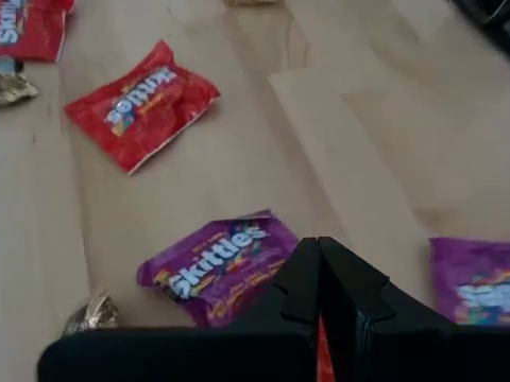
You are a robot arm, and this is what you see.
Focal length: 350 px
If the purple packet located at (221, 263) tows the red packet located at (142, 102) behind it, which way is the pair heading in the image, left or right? right
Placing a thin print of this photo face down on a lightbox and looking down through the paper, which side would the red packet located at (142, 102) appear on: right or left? right
